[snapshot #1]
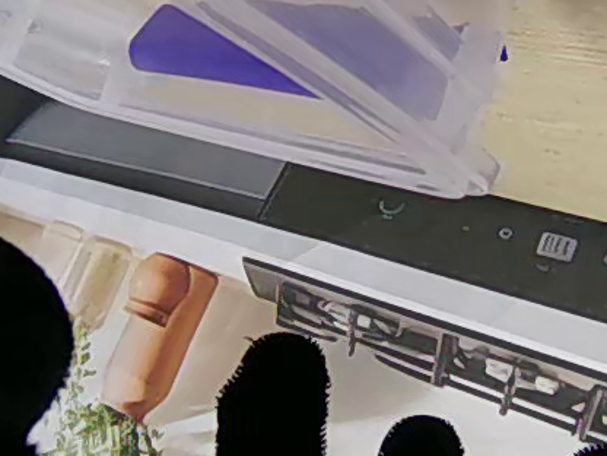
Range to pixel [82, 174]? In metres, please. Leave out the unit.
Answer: 0.838
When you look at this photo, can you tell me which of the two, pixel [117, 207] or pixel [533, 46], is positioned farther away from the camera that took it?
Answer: pixel [117, 207]
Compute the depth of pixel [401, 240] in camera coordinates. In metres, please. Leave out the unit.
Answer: 0.606
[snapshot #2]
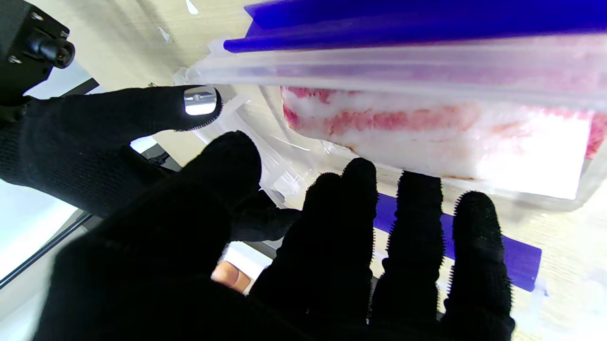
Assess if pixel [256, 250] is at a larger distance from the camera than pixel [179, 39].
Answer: yes
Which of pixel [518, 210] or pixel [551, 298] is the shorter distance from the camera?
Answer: pixel [518, 210]
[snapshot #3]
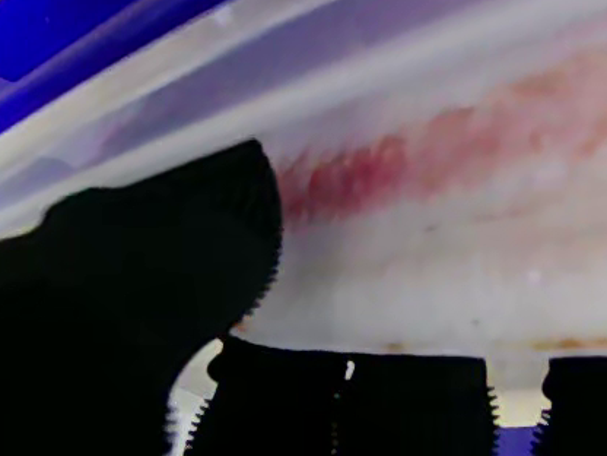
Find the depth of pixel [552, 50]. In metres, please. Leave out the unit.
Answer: 0.096
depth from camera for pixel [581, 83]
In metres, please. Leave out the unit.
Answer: 0.095
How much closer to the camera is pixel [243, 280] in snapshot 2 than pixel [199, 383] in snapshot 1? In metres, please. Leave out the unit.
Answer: 0.102
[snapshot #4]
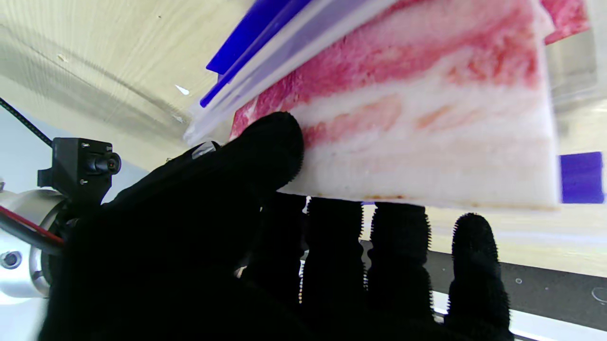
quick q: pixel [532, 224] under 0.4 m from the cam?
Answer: yes
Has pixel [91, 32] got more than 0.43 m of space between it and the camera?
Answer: no
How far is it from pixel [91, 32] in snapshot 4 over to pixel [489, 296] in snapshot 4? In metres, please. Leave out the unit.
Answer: 0.322
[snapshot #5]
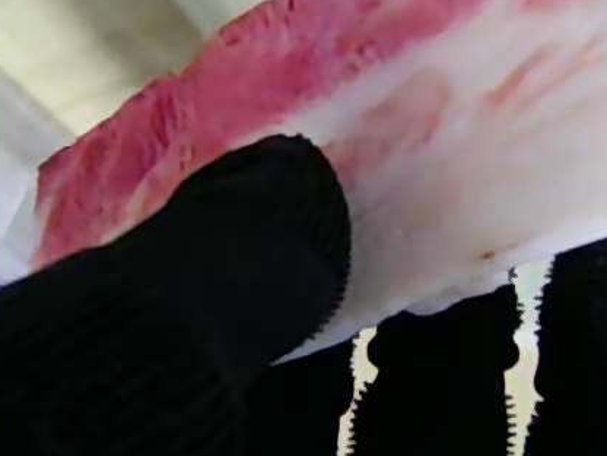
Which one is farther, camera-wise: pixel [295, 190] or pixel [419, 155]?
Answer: pixel [419, 155]
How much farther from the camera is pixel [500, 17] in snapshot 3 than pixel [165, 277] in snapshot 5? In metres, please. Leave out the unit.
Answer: 0.028
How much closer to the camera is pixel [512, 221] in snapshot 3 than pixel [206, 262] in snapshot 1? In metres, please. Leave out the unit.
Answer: 0.620
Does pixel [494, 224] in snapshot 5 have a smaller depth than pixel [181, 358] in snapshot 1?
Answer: yes
